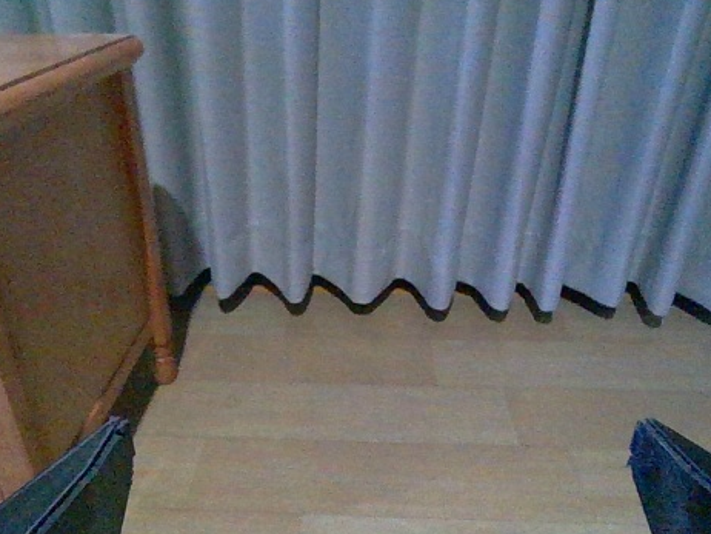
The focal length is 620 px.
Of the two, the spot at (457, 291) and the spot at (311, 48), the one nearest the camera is the spot at (311, 48).
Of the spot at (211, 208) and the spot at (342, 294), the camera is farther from the spot at (342, 294).
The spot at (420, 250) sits one hundred ten centimetres from the camera.
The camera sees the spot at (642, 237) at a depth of one hundred nine centimetres.
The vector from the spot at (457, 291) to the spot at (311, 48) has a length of fifty-seven centimetres.
